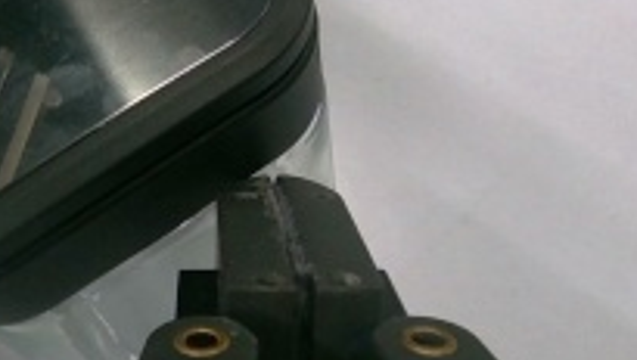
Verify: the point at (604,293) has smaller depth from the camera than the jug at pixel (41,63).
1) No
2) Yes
1)
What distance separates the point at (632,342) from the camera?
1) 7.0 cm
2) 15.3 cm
2)
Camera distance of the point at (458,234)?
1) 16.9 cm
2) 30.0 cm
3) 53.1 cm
1)
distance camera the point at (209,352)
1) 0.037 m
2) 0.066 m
2)
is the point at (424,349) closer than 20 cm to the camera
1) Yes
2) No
1)
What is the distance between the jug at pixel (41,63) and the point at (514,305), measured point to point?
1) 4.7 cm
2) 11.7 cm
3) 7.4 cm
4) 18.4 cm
2)
